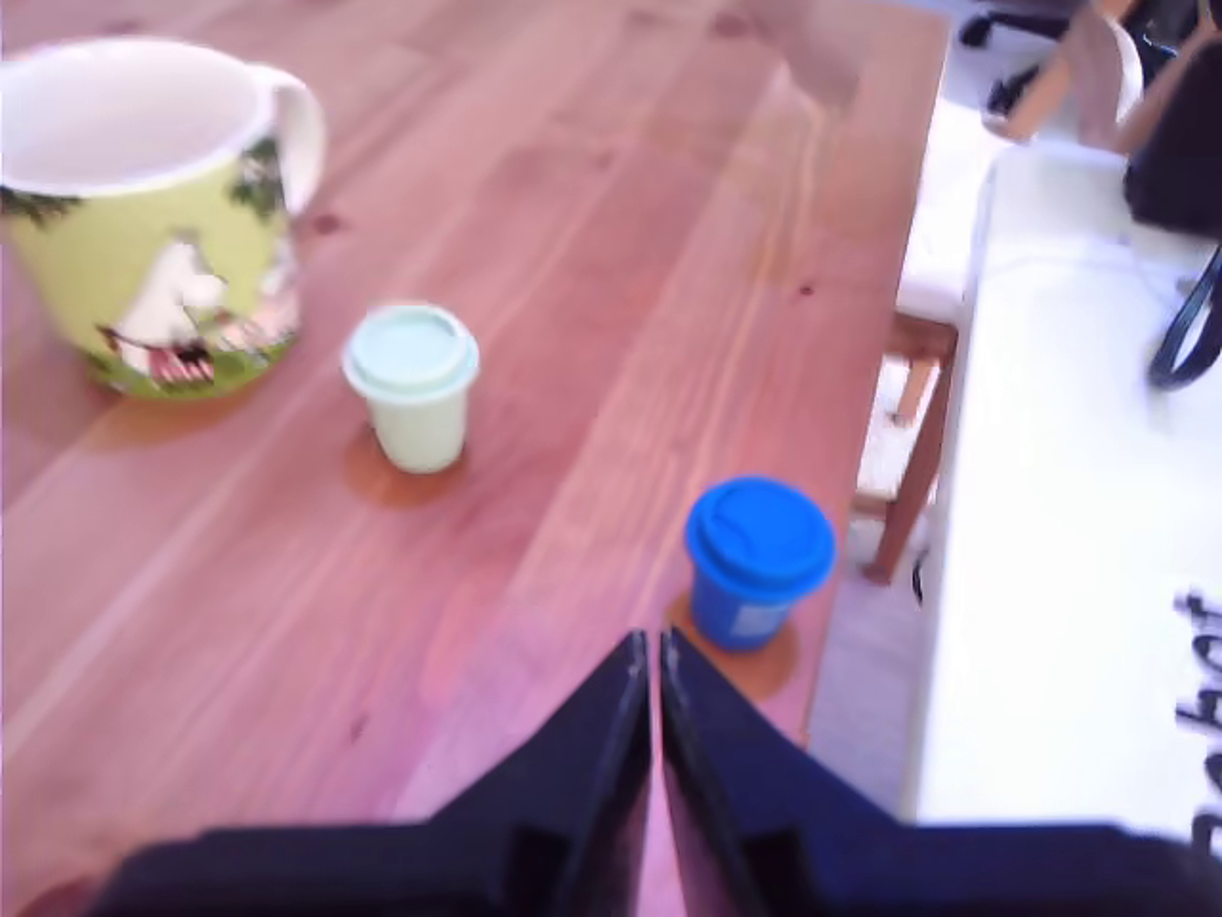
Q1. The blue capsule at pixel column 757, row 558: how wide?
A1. Side to side, the width of the blue capsule at pixel column 757, row 558 is about 0.034 metres.

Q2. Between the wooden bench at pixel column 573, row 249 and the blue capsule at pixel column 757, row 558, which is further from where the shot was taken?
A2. Checking the blue capsule at pixel column 757, row 558 against the wooden bench, the farther from the camera turns out to be the wooden bench.

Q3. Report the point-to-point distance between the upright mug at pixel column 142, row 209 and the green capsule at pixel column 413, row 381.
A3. The segment joining the upright mug and the green capsule at pixel column 413, row 381 has a length of 0.078 metres.

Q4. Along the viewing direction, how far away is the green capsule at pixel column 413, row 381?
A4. The camera sees the green capsule at pixel column 413, row 381 at a depth of 0.230 metres.

